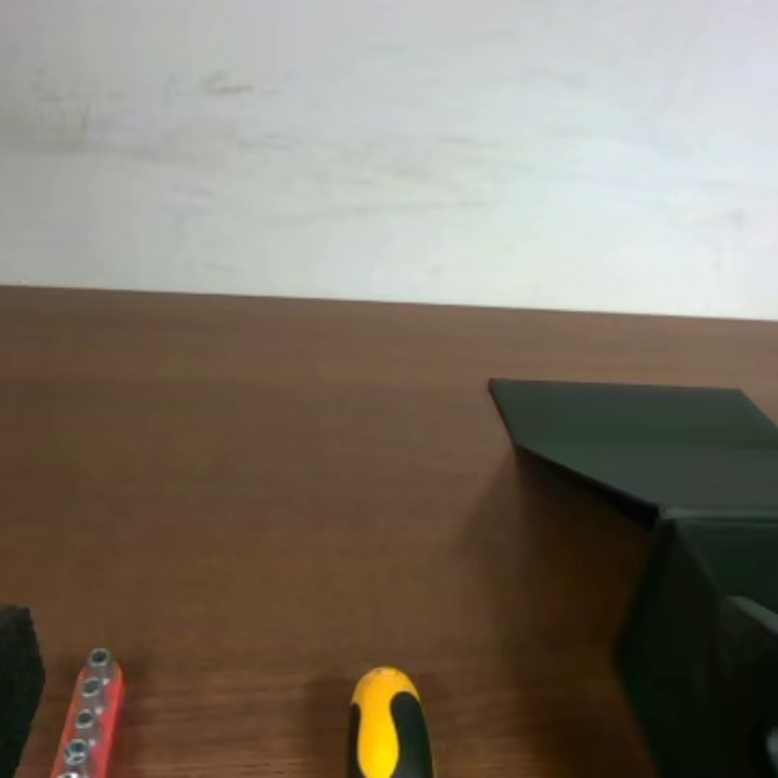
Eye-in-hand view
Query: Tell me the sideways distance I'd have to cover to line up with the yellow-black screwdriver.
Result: 0.4 cm to the right.
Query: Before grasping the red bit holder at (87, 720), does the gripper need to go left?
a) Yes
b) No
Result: a
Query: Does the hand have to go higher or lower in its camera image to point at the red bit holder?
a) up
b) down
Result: b
